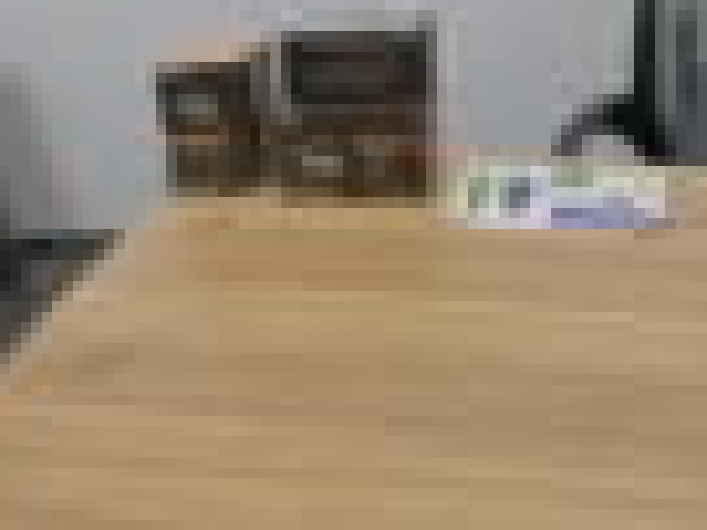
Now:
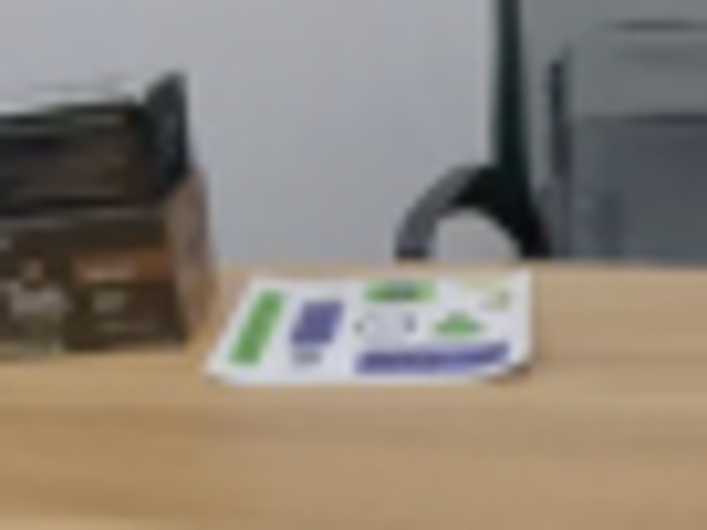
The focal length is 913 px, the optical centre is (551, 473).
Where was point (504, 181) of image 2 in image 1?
[639, 109]
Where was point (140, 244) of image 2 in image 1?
[402, 129]
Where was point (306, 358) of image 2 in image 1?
[514, 211]
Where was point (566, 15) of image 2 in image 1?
out of view
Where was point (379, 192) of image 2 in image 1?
[525, 113]
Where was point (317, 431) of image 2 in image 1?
[526, 252]
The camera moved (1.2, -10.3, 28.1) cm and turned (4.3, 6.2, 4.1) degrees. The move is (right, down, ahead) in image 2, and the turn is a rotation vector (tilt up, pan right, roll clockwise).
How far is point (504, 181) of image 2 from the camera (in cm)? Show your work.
Match in image 1: (639, 109)
Lens distortion: too large to triangulate
Depth ≈ 125.7 cm
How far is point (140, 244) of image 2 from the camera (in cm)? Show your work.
Match in image 1: (402, 129)
Lens distortion: too large to triangulate
Depth ≈ 51.0 cm
